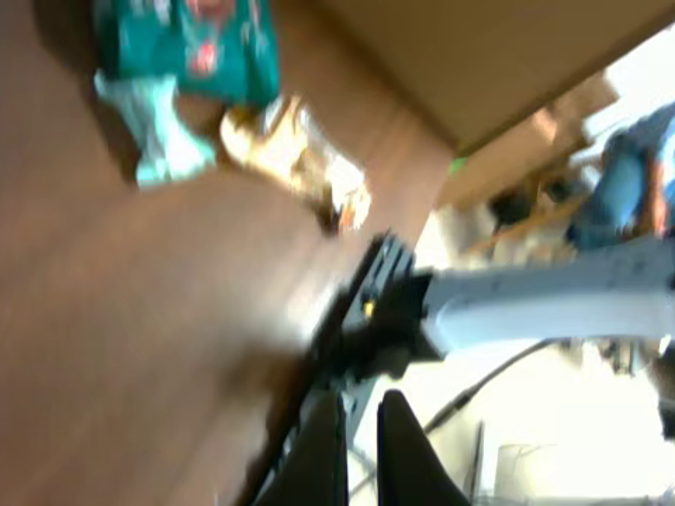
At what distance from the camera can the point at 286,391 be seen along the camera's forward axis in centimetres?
49.6

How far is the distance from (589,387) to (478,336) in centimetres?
198.5

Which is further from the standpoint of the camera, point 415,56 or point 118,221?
point 415,56

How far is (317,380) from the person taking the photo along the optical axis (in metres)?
0.51

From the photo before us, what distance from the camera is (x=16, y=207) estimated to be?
1.410 feet

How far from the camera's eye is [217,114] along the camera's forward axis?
1.970 ft

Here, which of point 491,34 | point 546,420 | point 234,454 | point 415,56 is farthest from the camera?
point 546,420

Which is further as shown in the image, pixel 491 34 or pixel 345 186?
pixel 491 34

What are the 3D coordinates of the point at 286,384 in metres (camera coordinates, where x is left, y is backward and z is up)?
(0.054, -0.499, -0.142)

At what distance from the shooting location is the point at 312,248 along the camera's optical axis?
601 mm

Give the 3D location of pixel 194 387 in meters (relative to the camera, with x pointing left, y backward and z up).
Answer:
(0.134, -0.447, -0.128)

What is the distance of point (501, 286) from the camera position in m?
0.39

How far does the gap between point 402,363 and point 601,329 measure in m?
0.18

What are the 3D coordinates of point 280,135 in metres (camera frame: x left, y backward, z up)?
(0.072, -0.599, 0.152)

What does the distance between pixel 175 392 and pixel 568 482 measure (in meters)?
1.80

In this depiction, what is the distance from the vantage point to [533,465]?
163.4 cm

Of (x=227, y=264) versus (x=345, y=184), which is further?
(x=345, y=184)

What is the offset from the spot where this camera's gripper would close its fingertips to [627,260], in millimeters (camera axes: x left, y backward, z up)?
(-215, -235, 28)

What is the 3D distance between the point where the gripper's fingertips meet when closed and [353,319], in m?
0.48

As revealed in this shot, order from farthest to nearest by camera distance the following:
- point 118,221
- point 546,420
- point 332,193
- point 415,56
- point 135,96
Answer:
point 546,420
point 415,56
point 332,193
point 135,96
point 118,221

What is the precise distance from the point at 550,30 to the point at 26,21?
70.9 centimetres

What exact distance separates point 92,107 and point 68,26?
0.11 metres

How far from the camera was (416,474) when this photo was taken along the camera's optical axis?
0.197 feet

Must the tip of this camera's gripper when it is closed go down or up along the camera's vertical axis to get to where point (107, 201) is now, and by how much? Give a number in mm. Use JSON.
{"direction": "up", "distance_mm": 85}

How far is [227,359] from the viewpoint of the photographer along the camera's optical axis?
0.48m

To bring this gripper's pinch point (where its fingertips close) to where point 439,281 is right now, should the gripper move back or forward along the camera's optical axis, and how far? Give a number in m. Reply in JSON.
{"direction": "forward", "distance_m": 0.342}
